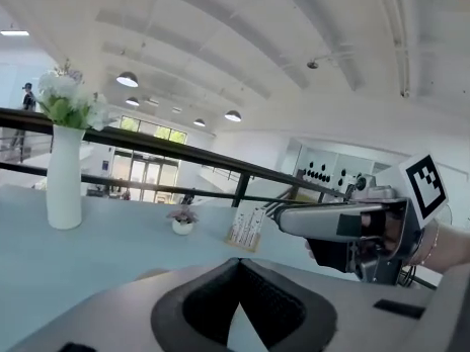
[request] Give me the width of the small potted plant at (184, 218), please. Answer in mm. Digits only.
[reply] 73
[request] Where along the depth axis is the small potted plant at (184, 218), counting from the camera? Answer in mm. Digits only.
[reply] 406
